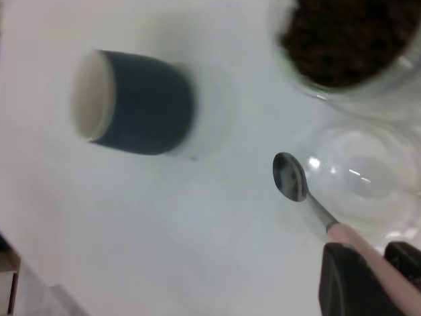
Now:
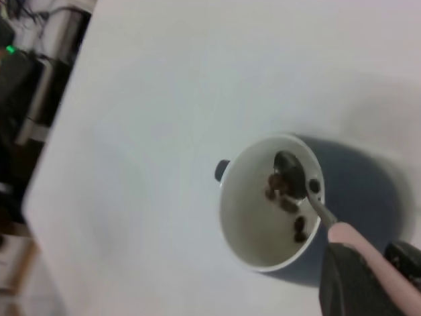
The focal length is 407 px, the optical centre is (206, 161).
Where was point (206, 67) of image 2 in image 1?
[84, 42]
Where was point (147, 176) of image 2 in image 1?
[61, 141]
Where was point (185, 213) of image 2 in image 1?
[88, 155]
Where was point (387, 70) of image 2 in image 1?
[177, 7]
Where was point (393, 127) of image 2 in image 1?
[184, 42]
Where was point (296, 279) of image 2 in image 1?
[121, 142]
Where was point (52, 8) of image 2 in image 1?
out of view
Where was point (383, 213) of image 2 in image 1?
[172, 92]
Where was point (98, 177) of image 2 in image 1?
[29, 158]
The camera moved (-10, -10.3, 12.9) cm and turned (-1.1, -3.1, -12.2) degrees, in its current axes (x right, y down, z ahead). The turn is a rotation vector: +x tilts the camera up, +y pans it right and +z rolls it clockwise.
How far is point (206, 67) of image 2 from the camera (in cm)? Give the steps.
In image 1: (84, 42)
Lens distortion: small
Without the rotation = (84, 42) rotated by (1.1, 3.1, 12.2) degrees = (135, 14)
Parallax in x = 135 − 206 = -71 px
Pixels from centre = 135 − 206 = -71 px
Depth = (focal length × move right − pixels from centre × move ahead) / parallax = (407 × (-10) − (-71) × 12.9) / (-71) = (-4070 − (-915.9)) / (-71) = -3154.1 / (-71) = 44.4 cm
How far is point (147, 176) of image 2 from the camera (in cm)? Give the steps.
In image 1: (61, 141)
Lens distortion: small
Without the rotation = (61, 141) rotated by (1.1, 3.1, 12.2) degrees = (93, 106)
Parallax in y = 106 − 176 = -70 px
Pixels from centre = 106 − 161 = -55 px
Depth = (focal length × move down − pixels from centre × move ahead) / parallax = (407 × (-10.3) − (-55) × 12.9) / (-70) = (-4192.1 − (-709.5)) / (-70) = -3482.6 / (-70) = 49.8 cm
